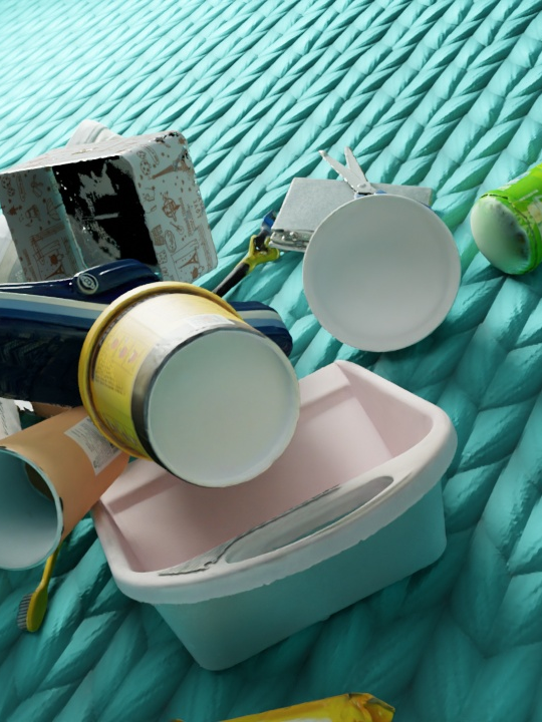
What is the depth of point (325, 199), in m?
0.81
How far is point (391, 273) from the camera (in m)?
0.69
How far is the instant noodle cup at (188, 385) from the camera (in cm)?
55.7
